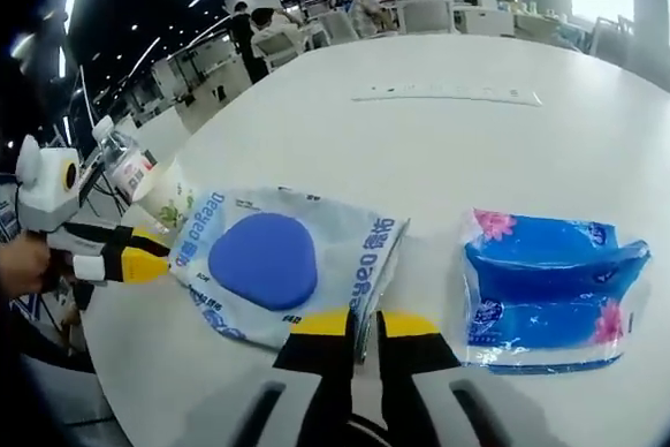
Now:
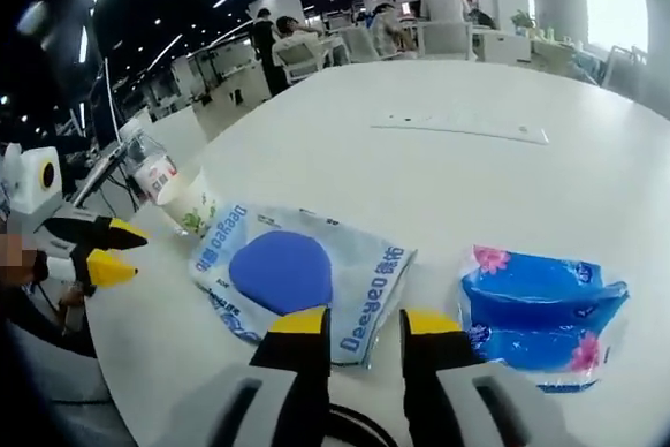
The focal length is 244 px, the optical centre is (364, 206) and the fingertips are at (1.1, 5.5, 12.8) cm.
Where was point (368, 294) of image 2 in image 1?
[357, 274]
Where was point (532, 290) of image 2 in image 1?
[545, 256]
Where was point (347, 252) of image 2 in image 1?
[330, 229]
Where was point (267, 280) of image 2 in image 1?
[248, 269]
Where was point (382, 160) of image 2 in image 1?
[366, 131]
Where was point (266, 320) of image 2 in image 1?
[249, 314]
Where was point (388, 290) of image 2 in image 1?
[379, 268]
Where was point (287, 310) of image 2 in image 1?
[269, 300]
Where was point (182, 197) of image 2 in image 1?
[156, 189]
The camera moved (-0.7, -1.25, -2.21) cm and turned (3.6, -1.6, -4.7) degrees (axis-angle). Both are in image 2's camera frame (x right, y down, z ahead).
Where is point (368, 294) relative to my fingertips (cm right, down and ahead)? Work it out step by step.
Match in image 1: (357, 274)
Lens distortion: too large to triangulate
Depth ≈ 16.3 cm
Right of the camera ≈ 0.3 cm
Down from the camera ≈ 6.2 cm
Offset = (right, down, depth) − fingertips = (0.3, 6.2, 16.3) − (1.1, 5.5, 12.8) = (-0.8, 0.7, 3.5) cm
Would the fingertips close on that exact spot? no
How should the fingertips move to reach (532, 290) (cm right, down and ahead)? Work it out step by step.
Match in image 1: (545, 256)
Lens distortion: too large to triangulate
Depth ≈ 14.3 cm
Right of the camera ≈ 12.7 cm
Down from the camera ≈ 6.4 cm
Offset = (right, down, depth) − fingertips = (12.7, 6.4, 14.3) − (1.1, 5.5, 12.8) = (11.6, 0.9, 1.5) cm
Would the fingertips close on that exact spot? no
